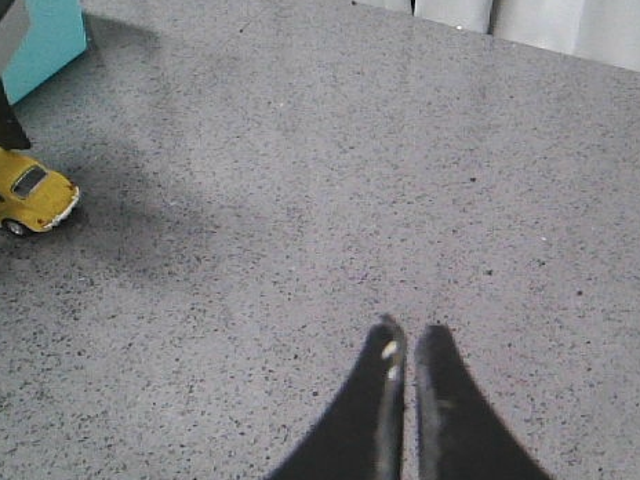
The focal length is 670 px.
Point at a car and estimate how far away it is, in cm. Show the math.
Location: (20, 196)
Endpoints: (2, 226), (27, 155)
Size in pixels = √((27 - 2)² + (226 - 155)²) = 75 px
True size ≈ 4.8 cm
Distance from the camera = focal length × true size / size in pixels = 670 × 4.8 / 75 = 42.9 cm
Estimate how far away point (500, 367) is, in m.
0.405
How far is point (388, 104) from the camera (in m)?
0.586
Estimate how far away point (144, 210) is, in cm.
47.7
